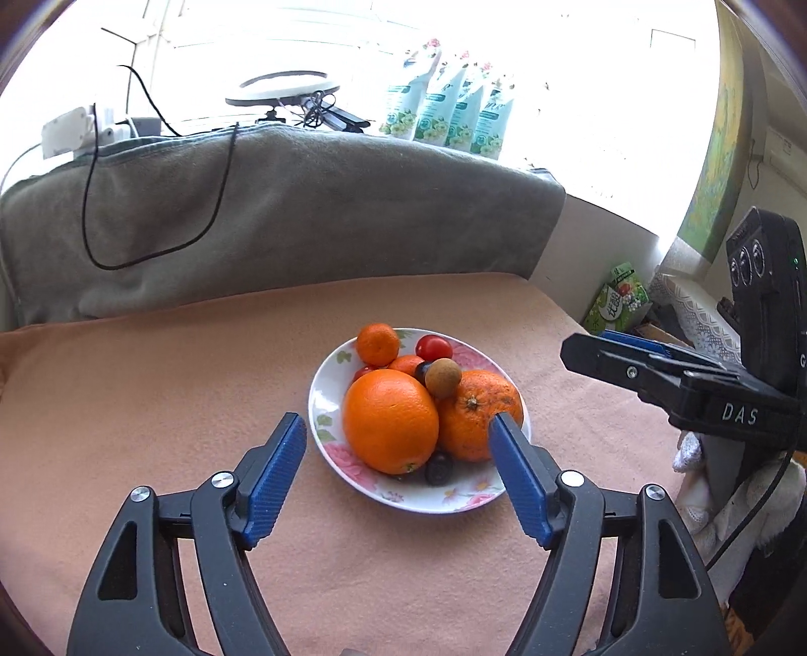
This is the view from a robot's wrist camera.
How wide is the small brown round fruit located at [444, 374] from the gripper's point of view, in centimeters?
2.5 centimeters
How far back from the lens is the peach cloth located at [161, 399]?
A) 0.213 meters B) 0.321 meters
A) 0.213 meters
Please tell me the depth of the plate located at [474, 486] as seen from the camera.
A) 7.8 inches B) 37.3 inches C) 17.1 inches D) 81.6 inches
A) 7.8 inches
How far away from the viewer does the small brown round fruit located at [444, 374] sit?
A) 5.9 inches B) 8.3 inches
B) 8.3 inches
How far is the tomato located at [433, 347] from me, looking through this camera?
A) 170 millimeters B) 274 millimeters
B) 274 millimeters
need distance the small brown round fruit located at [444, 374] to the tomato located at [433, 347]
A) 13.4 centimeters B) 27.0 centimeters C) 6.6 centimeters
C) 6.6 centimeters
